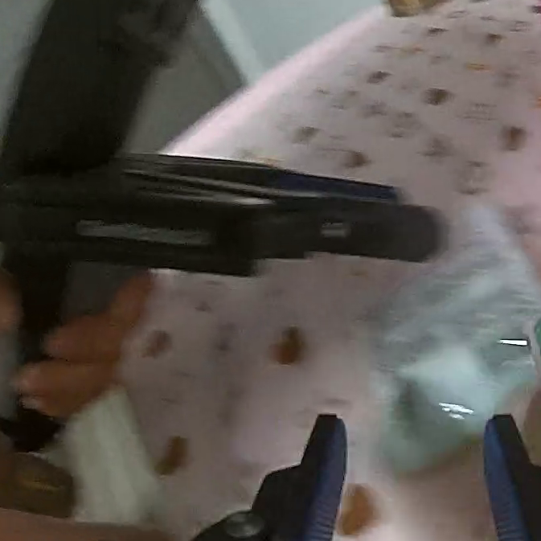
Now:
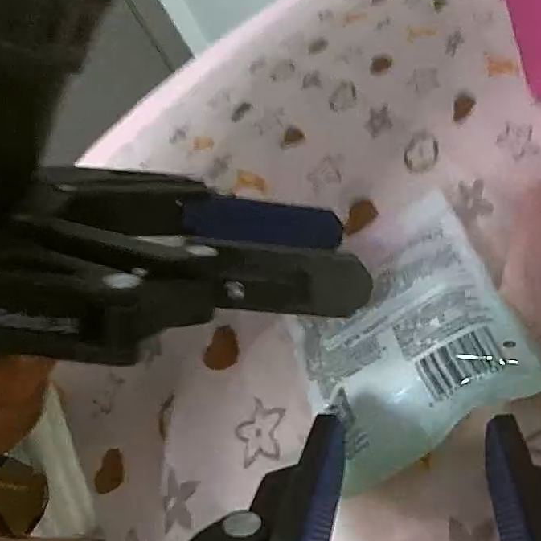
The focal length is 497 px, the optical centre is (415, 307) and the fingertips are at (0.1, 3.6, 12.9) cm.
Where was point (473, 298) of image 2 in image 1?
[521, 293]
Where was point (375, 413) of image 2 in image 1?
[422, 402]
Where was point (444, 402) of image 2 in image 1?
[488, 390]
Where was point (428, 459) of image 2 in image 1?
[471, 443]
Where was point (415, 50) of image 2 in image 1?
[469, 83]
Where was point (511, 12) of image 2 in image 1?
out of view
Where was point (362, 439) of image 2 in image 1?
[411, 425]
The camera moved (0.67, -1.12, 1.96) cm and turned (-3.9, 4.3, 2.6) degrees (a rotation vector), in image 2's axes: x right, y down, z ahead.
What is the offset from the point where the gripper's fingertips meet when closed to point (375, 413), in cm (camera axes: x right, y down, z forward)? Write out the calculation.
Same point in image 1: (422, 402)
Lens distortion: small
With the camera's turn undone = (422, 402) rotated by (3.9, -4.3, -2.6) degrees = (388, 368)
Disparity in y = 368 - 413 = -45 px
Pixels from centre = 368 - 307 = 61 px
Depth = (focal length · move down - pixels from centre · move ahead) / disparity = (497 · (-1.12) - 61 · 1.96) / (-45) = (-556.64 - 119.56) / (-45) = -676.2 / (-45) = 15.0 cm
Right of the camera = (x - centre x) · depth / focal length = (375 - 415) · 15.0 / 497 = -1.2 cm
Down from the camera = (y - centre y) · depth / focal length = (413 - 307) · 15.0 / 497 = 3.2 cm
Offset = (right, down, depth) - fingertips = (-1.2, 3.2, 15.0) - (0.1, 3.6, 12.9) = (-1.3, -0.4, 2.1) cm
Between the fingers? no
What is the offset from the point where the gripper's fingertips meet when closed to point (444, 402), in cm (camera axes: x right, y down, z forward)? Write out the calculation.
Same point in image 1: (488, 390)
Lens distortion: small
With the camera's turn undone = (488, 390) rotated by (3.9, -4.3, -2.6) degrees = (453, 353)
Disparity in y = 353 - 402 = -49 px
Pixels from centre = 353 - 307 = 46 px
Depth = (focal length · move down - pixels from centre · move ahead) / disparity = (497 · (-1.12) - 46 · 1.96) / (-49) = (-556.64 - 90.16) / (-49) = -646.8 / (-49) = 13.2 cm
Right of the camera = (x - centre x) · depth / focal length = (444 - 415) · 13.2 / 497 = 0.8 cm
Down from the camera = (y - centre y) · depth / focal length = (402 - 307) · 13.2 / 497 = 2.5 cm
Offset = (right, down, depth) - fingertips = (0.8, 2.5, 13.2) - (0.1, 3.6, 12.9) = (0.7, -1.1, 0.3) cm
Between the fingers? maybe
